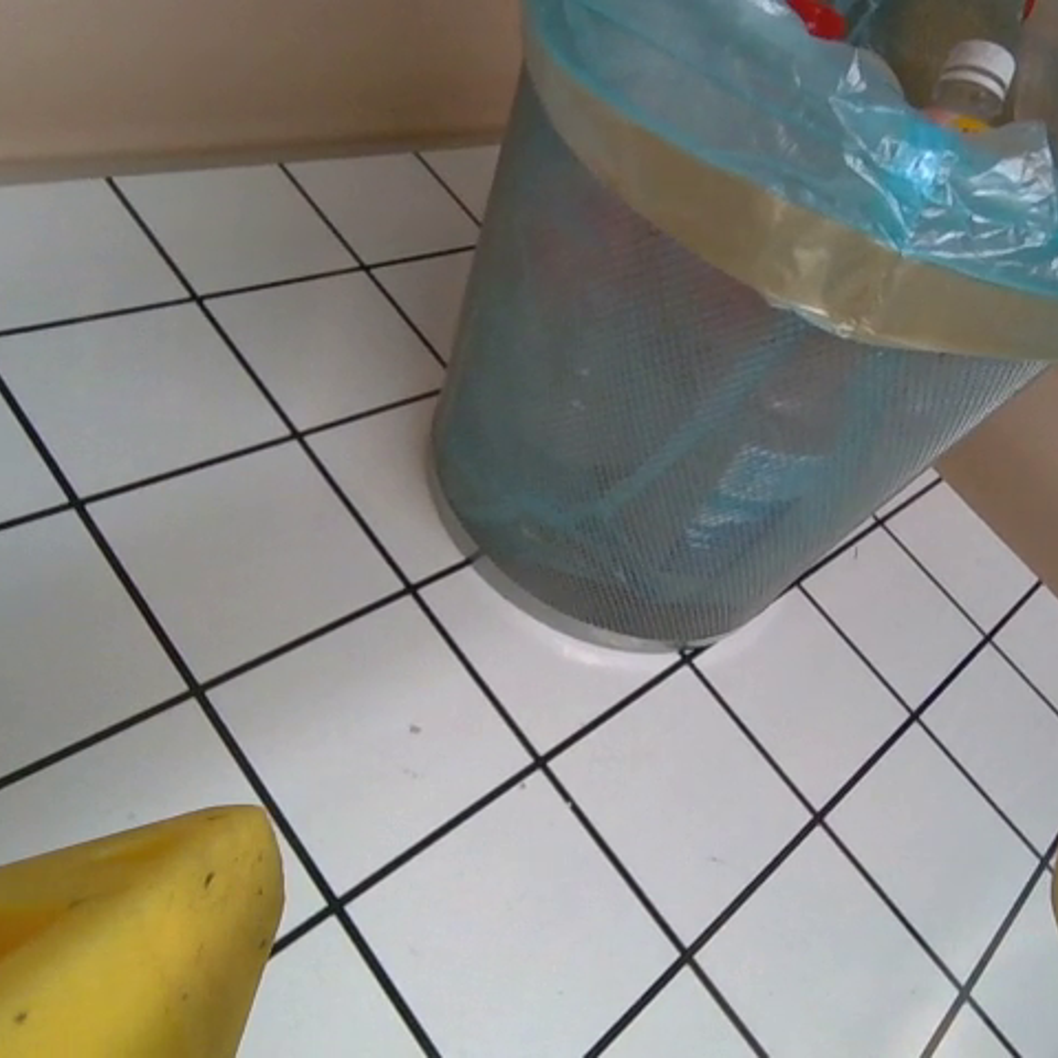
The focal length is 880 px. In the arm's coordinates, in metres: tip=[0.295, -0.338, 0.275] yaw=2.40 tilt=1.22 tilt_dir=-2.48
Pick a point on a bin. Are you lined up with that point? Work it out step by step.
Bin: at (682, 441)
Going straight down, the gripper lands: below the image
Gap right in the image ≈ 0.055 m
Gap up in the image ≈ 0.190 m
Image right, in the arm's axes = (cos(yaw), sin(yaw)) = (cos(2.40), sin(2.40)) = (-0.737, 0.675)
Image up, in the arm's axes = (-sin(yaw), cos(yaw)) = (-0.675, -0.737)
Move = gap right × image right + gap up × image up = 0.055 × (-0.737, 0.675) + 0.190 × (-0.675, -0.737) = (-0.169, -0.103) m
Goal = tip + move = (0.295, -0.338) + (-0.169, -0.103) = (0.126, -0.441) m
Length of the move = √((-0.169)² + (-0.103)²) = 0.198 m
Lined up (within 0.02 m)? 0.198 ≥ 0.02, so no
